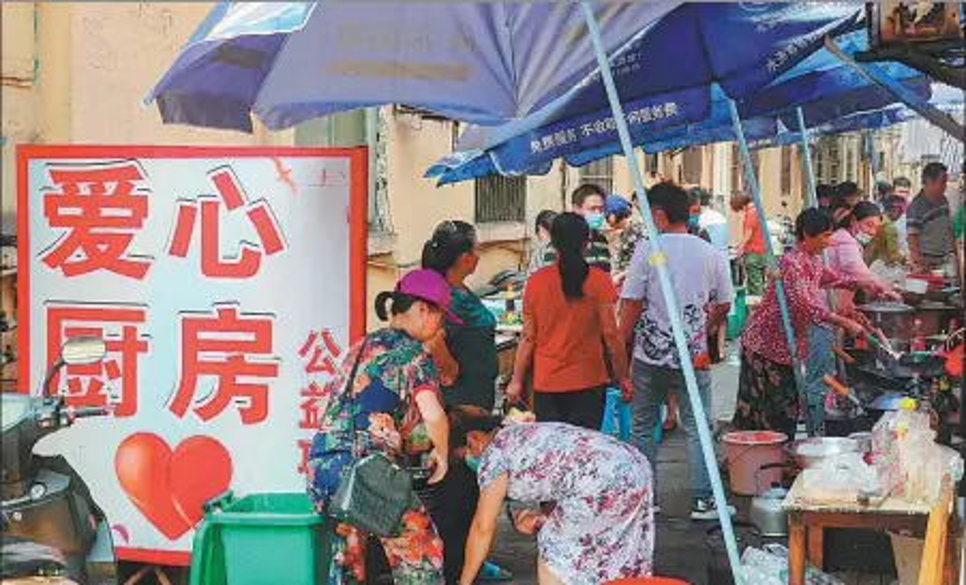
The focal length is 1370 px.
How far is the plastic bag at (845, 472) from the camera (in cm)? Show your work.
Endpoints: (802, 473), (877, 472)
Physical span ≈ 28.2 cm
Apparent span = √((877 − 802)² + (473 − 472)²) = 75 px
Distance from the camera = focal length × physical span / apparent span = 1370 × 28.2 / 75 = 515.1 cm
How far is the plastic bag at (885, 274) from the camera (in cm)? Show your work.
Endpoints: (869, 268), (906, 276)
Physical span ≈ 30.6 cm
Apparent span = √((906 − 869)² + (276 − 268)²) = 38 px
Distance from the camera = focal length × physical span / apparent span = 1370 × 30.6 / 38 = 1103.2 cm
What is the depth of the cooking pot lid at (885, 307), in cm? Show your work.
Endpoints: (858, 306), (914, 307)
Physical span ≈ 36.2 cm
Apparent span = √((914 − 858)² + (307 − 306)²) = 56 px
Distance from the camera = focal length × physical span / apparent span = 1370 × 36.2 / 56 = 885.6 cm
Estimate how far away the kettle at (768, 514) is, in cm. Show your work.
Endpoints: (774, 485), (774, 537)
Physical span ≈ 24.2 cm
Apparent span = 537 − 485 = 52 px
Distance from the camera = focal length × physical span / apparent span = 1370 × 24.2 / 52 = 637.6 cm
